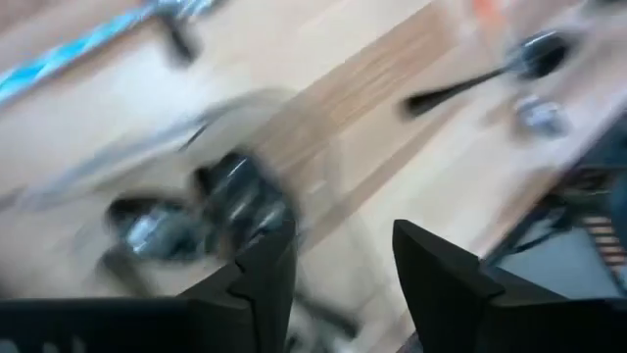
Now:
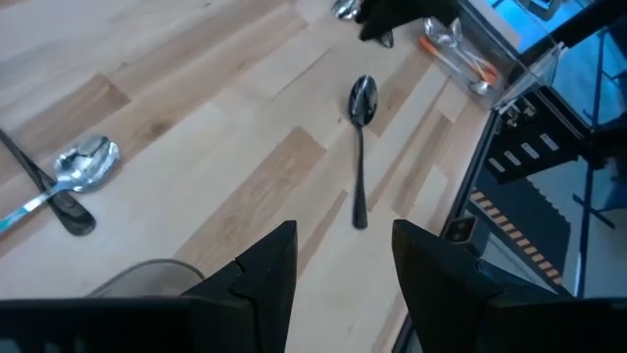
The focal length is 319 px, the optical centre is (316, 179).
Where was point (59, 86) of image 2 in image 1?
out of view
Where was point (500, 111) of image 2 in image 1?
out of view
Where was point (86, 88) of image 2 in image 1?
out of view
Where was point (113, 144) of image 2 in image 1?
out of view
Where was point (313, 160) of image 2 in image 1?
[442, 49]
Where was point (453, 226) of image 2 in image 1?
[579, 172]
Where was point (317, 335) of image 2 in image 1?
hidden
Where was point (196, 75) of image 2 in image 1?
out of view
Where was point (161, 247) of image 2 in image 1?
[262, 100]
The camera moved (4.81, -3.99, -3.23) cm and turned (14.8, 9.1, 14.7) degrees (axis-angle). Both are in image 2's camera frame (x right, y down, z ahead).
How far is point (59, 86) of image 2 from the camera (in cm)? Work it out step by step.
Match in image 1: out of view, so can't triangulate
Depth ≈ 28.4 cm
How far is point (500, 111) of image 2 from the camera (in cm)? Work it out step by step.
Match in image 1: out of view, so can't triangulate
Depth ≈ 57.1 cm
